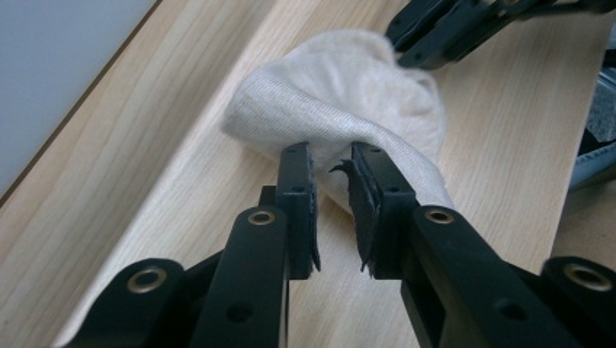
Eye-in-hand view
Query: Can you tell if the spot at (451, 245) is more than 10 cm away from the camera? Answer yes or no.
Result: no
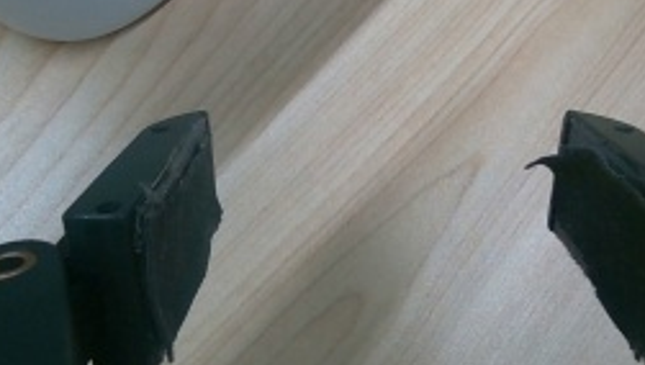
Query: Can you tell if the spot at (273, 222) is more than 31 cm away from the camera? Answer yes or no.
Result: no
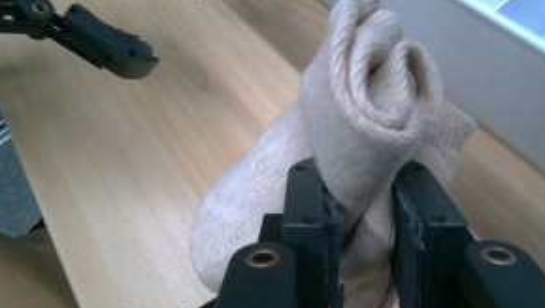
Query: Can you tell if the spot at (491, 23) is more than 9 cm away from the camera? Answer yes or no.
Result: yes
